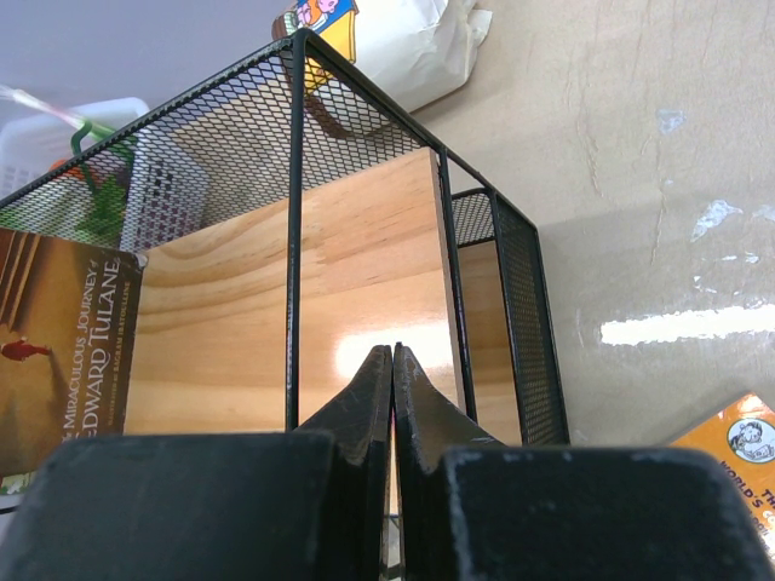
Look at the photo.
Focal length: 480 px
The approach depth from the fingertips to the orange book at pixel x=739, y=436 is about 23 millimeters.
The side of the gripper that the orange book at pixel x=739, y=436 is on is the right.
The forward distance from the fingertips along the approach axis to the wooden board at pixel x=208, y=362 is 57 millimeters.
The side offset from the fingertips to the wooden board at pixel x=208, y=362 works out to 102 millimeters left.
